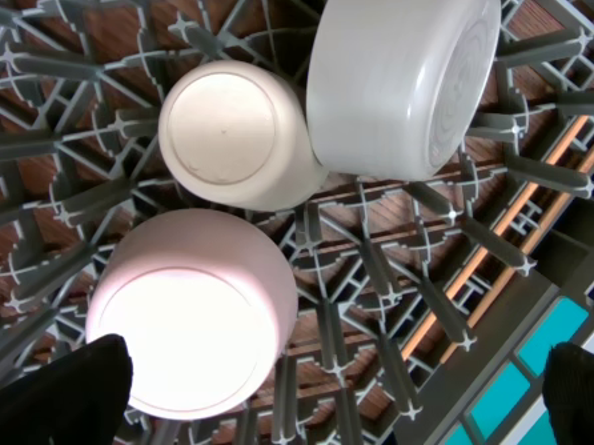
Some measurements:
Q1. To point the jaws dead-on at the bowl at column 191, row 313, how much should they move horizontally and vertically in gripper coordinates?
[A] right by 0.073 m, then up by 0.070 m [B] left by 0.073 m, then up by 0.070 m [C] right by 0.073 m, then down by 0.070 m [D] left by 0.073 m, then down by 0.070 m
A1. D

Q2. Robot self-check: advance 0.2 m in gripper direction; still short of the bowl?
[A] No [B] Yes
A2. A

